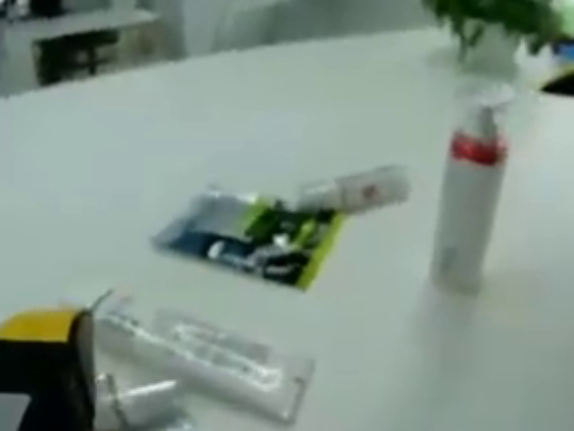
- distance from camera to pixel [382, 93] (cm): 79.1
- nearer to lens (pixel [95, 287] / pixel [242, 430]): pixel [242, 430]
- pixel [28, 228] z distance from camera (cm): 41.9
- pixel [541, 196] camera range (cm): 44.0
- nearest pick (pixel [547, 14], pixel [129, 0]): pixel [547, 14]
- spatial distance pixel [242, 430] to pixel [541, 196] (cm): 41.3
- point-to-point distance pixel [547, 14]–pixel [382, 93] (cm): 53.0
